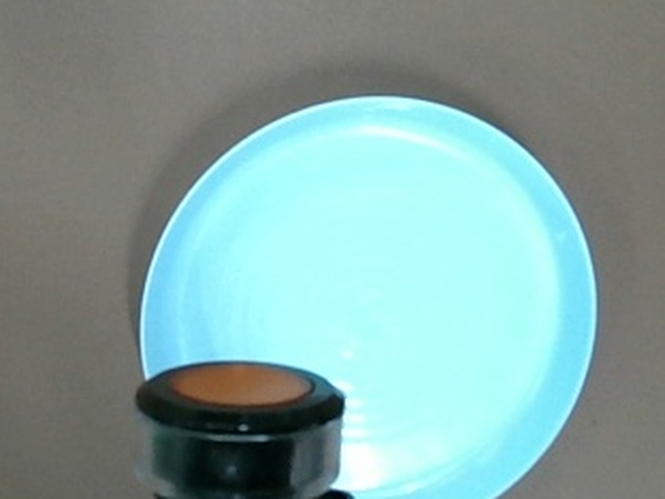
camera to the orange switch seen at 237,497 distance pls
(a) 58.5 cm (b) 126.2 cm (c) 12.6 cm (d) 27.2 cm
(c) 12.6 cm

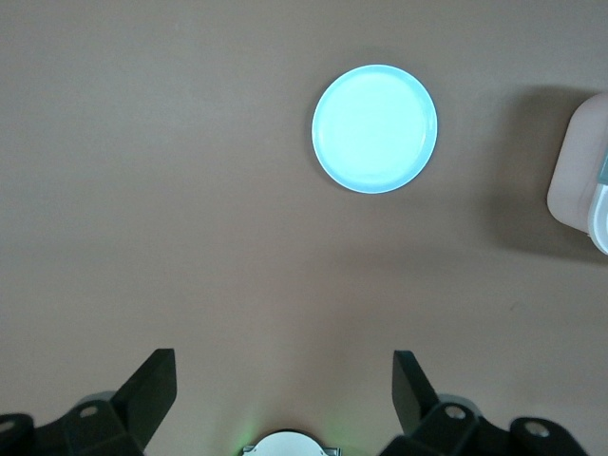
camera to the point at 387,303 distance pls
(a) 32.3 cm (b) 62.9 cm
(b) 62.9 cm

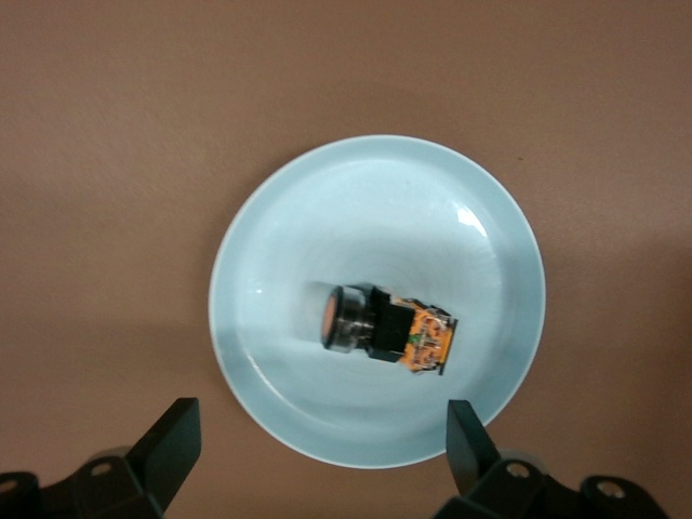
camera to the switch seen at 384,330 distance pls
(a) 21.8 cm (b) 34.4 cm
(a) 21.8 cm

